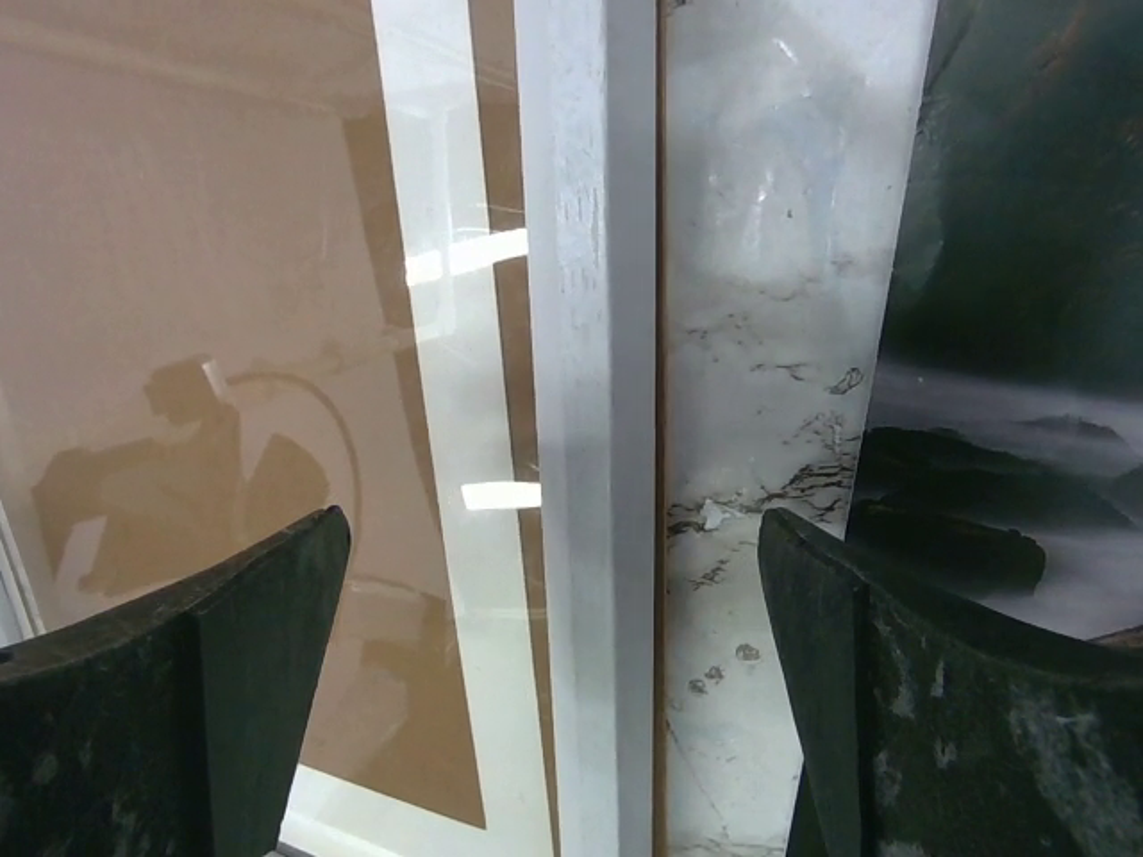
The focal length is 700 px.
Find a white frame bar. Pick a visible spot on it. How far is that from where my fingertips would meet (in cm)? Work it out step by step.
Where the fingertips would meet: pixel (549, 525), depth ~ 14.9 cm
White frame bar: pixel (590, 52), depth ~ 11.9 cm
Ahead = object depth - fingertip depth = 11.9 - 14.9 = -3.0 cm
Right of the fingertips ~ 0.8 cm
Down from the fingertips ~ -8.5 cm
Total distance = sqrt(ahead**2 + right**2 + down**2) = sqrt((-3.0)**2 + 0.8**2 + (-8.5)**2) = 9.0 cm
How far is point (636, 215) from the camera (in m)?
0.134
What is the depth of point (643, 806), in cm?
18.7
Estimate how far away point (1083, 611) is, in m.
0.134
